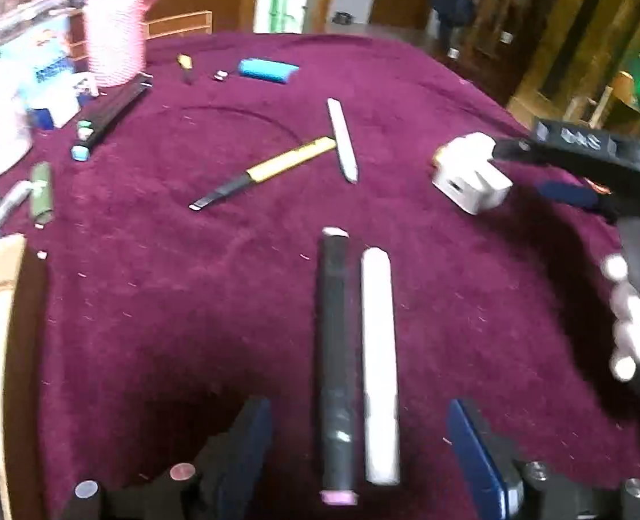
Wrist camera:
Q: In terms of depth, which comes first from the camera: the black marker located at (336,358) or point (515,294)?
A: The black marker located at (336,358) is the nearer one.
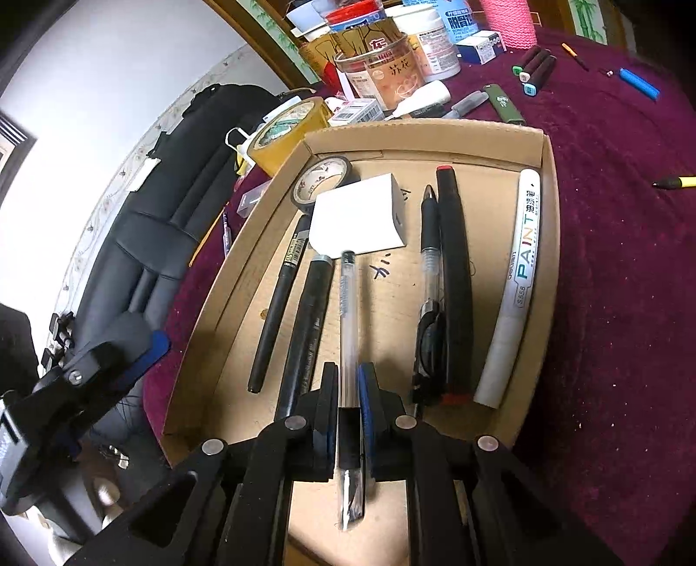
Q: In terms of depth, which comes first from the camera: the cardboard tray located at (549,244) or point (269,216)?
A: The cardboard tray located at (549,244) is the nearer one.
